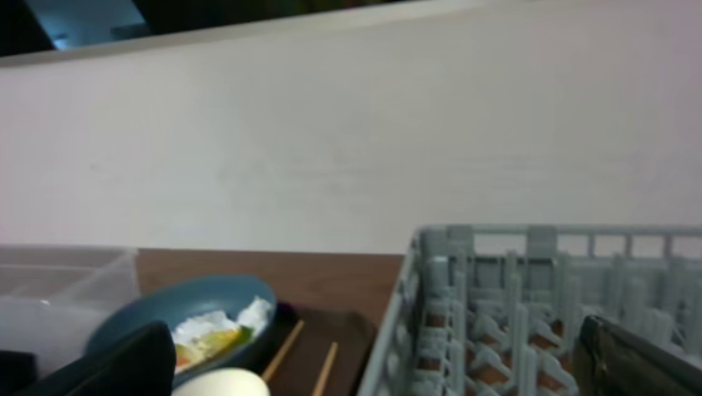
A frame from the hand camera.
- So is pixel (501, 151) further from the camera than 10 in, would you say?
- Yes.
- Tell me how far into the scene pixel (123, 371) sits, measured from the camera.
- 78 mm.
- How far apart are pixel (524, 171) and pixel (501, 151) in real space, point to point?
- 44 mm.
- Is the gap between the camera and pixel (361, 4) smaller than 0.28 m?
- No.
